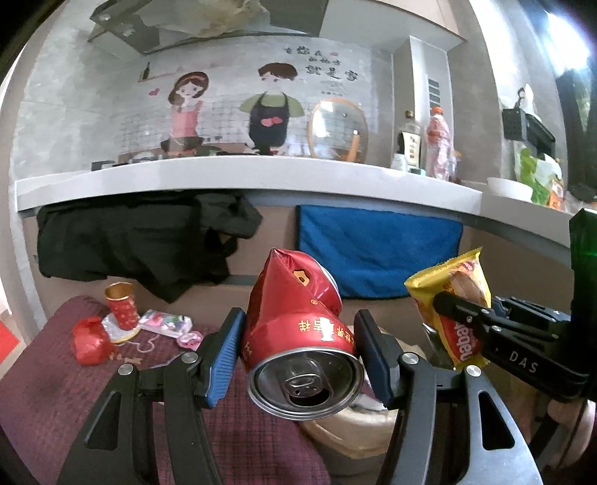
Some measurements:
How far back from the lens is the spot at pixel column 199, row 77? In meters, please. Answer: 0.724
Depth order question: does the spot at pixel column 398, row 201 come after the spot at pixel column 186, row 81 going away from the camera? Answer: no
Hey, which is nearer the camera, the spot at pixel column 191, row 217 or the spot at pixel column 157, row 120? Answer: spot at pixel column 191, row 217
Depth reading at the spot at pixel column 163, row 213? In meters, please. Answer: 0.343
What's the depth of the spot at pixel column 118, row 262 in this frame? In meters, please. Answer: 0.351
